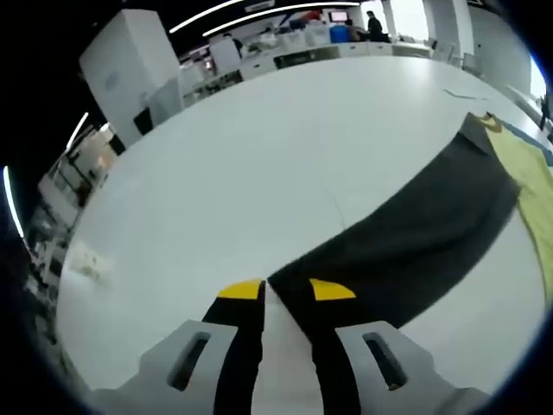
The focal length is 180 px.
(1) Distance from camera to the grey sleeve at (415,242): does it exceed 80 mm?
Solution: yes
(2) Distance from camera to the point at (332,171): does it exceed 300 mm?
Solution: no
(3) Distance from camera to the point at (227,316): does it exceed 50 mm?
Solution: yes
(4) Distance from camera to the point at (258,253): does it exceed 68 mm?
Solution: yes
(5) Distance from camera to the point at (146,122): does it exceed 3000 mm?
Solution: no
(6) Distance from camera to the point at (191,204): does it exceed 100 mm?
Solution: yes
